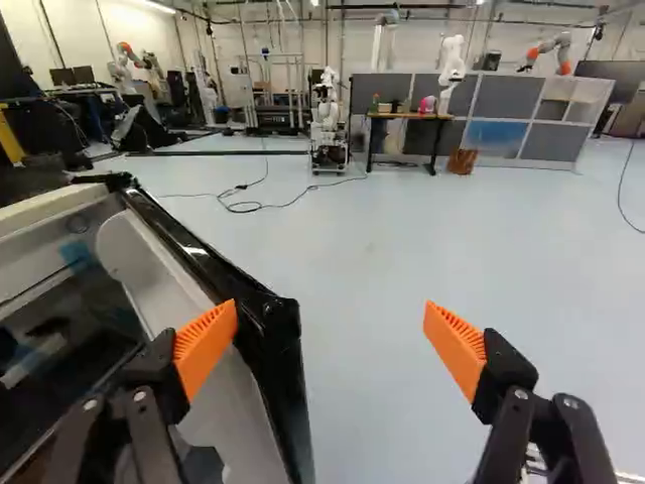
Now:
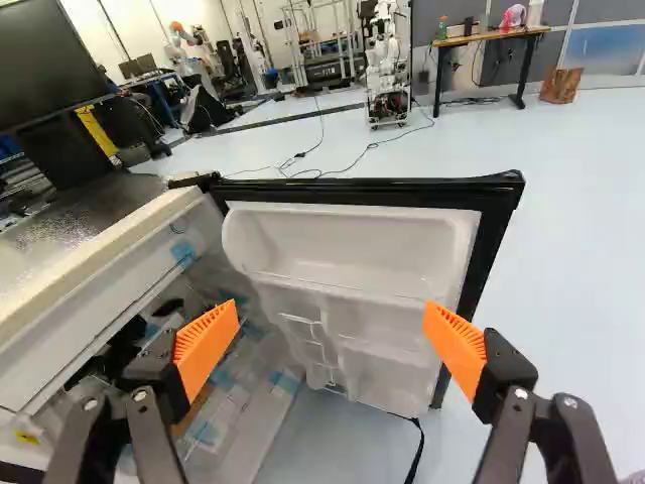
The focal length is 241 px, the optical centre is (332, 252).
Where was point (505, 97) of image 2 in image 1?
[421, 164]
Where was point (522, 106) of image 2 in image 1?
[433, 173]
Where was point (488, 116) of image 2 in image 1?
[408, 177]
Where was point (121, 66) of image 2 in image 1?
[52, 71]
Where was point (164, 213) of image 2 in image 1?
[58, 205]
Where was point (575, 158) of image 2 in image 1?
[470, 216]
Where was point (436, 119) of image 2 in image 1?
[369, 174]
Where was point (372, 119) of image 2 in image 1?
[314, 165]
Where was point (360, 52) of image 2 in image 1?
[308, 109]
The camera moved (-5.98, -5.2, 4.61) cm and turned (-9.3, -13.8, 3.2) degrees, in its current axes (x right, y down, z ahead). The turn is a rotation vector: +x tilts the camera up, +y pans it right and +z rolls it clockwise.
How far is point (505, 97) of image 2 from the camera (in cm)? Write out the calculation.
Same point in image 1: (421, 164)
Lens distortion: small
Without the rotation = (421, 164) rotated by (9.3, 13.8, -3.2) degrees = (499, 92)
Disparity in x = 499 - 505 = -6 px, too small to triangulate
Depth ~ 300.4 cm
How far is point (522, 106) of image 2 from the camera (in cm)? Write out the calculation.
Same point in image 1: (433, 173)
Lens distortion: small
Without the rotation = (433, 173) rotated by (9.3, 13.8, -3.2) degrees = (516, 101)
Disparity in x = 516 - 522 = -6 px, too small to triangulate
Depth ~ 264.2 cm
